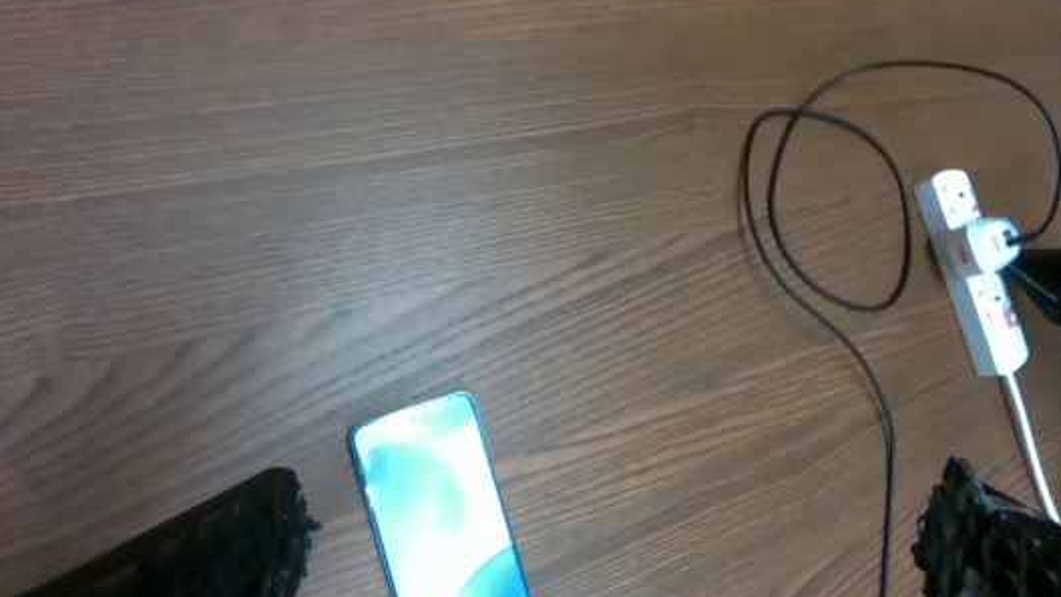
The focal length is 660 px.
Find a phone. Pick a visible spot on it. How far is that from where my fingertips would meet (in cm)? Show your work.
Where the fingertips would meet: at (620, 506), depth ≈ 9.5 cm
Phone: at (457, 581), depth ≈ 39.1 cm
Ahead = object depth − fingertip depth = 39.1 − 9.5 = 29.6 cm
Right of the fingertips ≈ -10.2 cm
Down from the fingertips ≈ 15.1 cm
Straight-line distance = √(ahead² + right² + down²) = √(29.6² + (-10.2)² + 15.1²) = 34.8 cm
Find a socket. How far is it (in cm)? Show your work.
Position in the image: (943, 193)
Opposite edges: (937, 173), (1006, 372)
Span in the image = √((1006 − 937)² + (372 − 173)²) = 211 px
Actual span ≈ 20.7 cm
Distance = focal length × actual span ÷ span in the image = 660 × 20.7 ÷ 211 = 64.7 cm
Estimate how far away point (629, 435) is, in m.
0.469
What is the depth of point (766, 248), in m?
0.559
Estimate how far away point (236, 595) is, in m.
0.082
